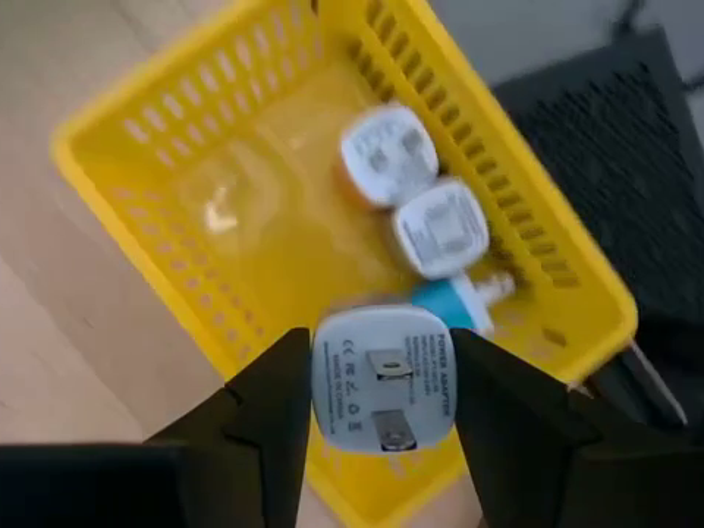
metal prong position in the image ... (396, 431)
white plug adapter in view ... Y
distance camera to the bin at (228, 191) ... 18.9 centimeters
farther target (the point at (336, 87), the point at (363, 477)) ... The point at (336, 87)
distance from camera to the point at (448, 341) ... 9.5 centimeters
